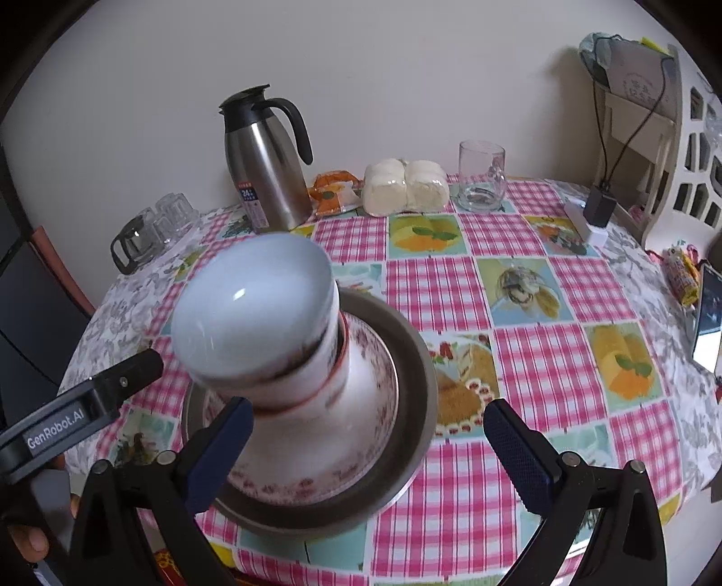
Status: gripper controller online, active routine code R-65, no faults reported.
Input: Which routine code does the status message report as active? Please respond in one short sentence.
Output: The active routine code is R-65.
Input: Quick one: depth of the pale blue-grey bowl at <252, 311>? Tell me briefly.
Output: 18 centimetres, roughly.
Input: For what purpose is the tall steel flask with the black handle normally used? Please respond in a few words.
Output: Keeping drinks hot or cold
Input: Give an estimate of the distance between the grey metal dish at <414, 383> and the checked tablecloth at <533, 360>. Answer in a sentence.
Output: My estimate is 15 centimetres.
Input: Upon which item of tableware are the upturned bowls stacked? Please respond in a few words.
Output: A plate with a patterned rim
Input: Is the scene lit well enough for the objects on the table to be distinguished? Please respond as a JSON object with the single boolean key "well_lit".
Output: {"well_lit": true}
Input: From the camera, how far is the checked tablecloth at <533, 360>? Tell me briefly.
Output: Roughly 26 centimetres from the viewpoint.
